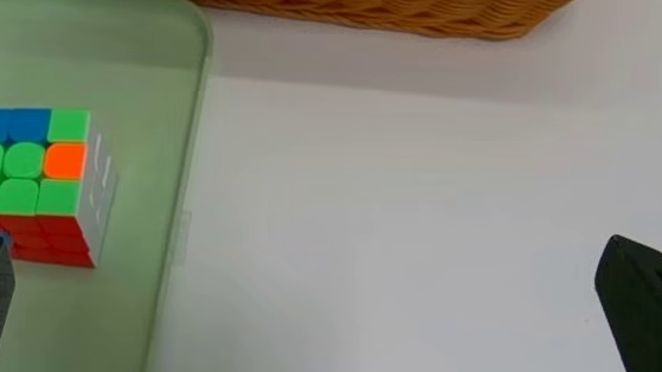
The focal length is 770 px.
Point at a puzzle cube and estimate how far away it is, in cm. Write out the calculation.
Location: (37, 173)
Edges: (27, 260), (47, 109)
Size in the image = sqrt((47 - 27)^2 + (260 - 109)^2) = 152 px
Real size ≈ 7.3 cm
Distance from the camera = focal length * real size / size in the image = 770 * 7.3 / 152 = 37.0 cm
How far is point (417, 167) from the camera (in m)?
0.405
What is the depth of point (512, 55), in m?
0.429
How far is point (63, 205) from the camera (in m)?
0.338
